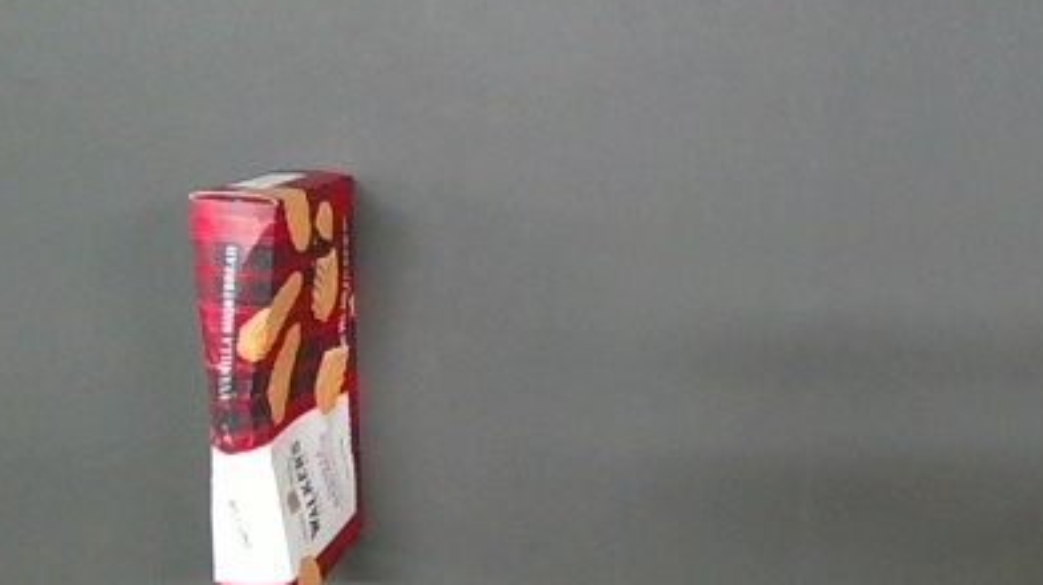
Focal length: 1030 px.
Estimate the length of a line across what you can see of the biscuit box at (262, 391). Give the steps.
Physical size ≈ 7.6 cm
Opposite edges: (207, 393), (354, 389)
Apparent size = √((354 - 207)² + (393 - 389)²) = 147 px
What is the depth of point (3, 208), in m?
0.527
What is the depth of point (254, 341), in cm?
46.0
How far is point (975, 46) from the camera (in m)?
0.520
